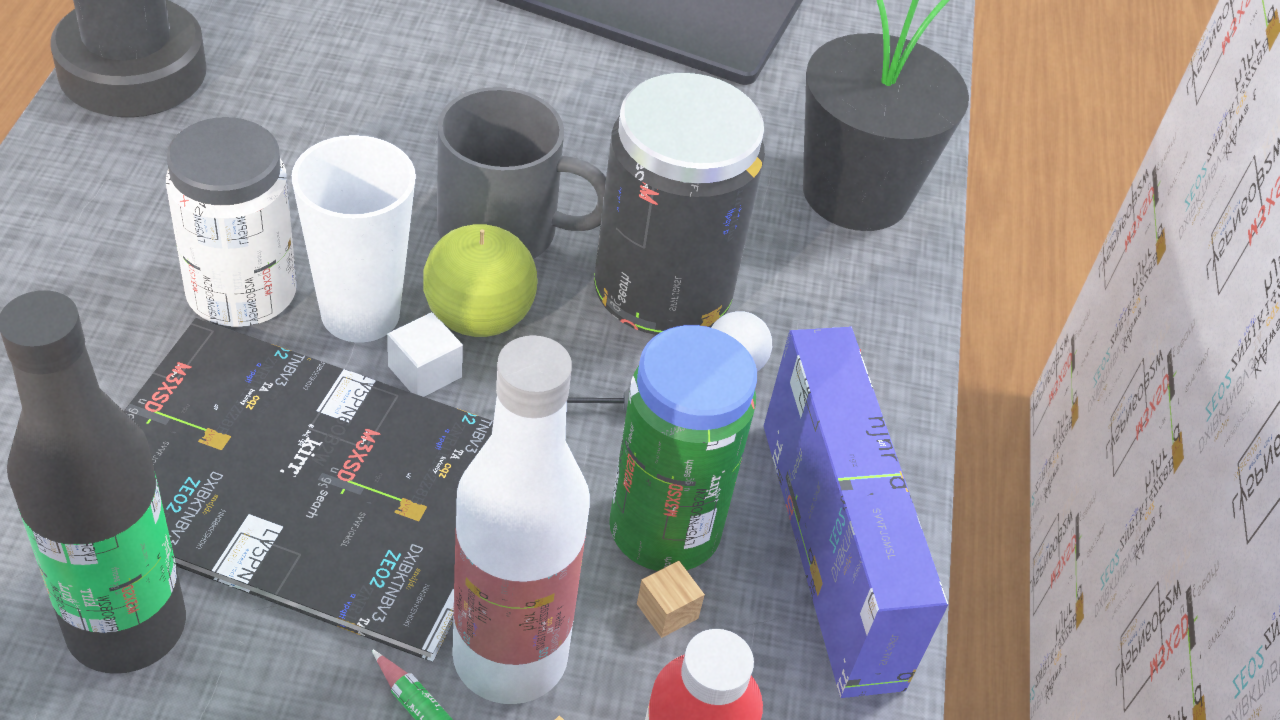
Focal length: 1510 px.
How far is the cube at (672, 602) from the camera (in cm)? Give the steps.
Physical size ~ 3.3 cm
Edge pixels: (652, 574), (688, 623)
Size in pixels = sqrt((688 - 652)**2 + (623 - 574)**2) = 61 px
Depth = focal length * physical size / size in pixels = 1510 * 3.3 / 61 = 81.7 cm
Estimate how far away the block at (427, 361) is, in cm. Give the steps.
Physical size ~ 4.2 cm
Edge pixels: (408, 323), (441, 387)
Size in pixels = sqrt((441 - 408)**2 + (387 - 323)**2) = 72 px
Depth = focal length * physical size / size in pixels = 1510 * 4.2 / 72 = 88.1 cm
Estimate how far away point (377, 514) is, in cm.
82.0
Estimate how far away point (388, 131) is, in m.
1.04
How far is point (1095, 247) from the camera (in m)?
2.06
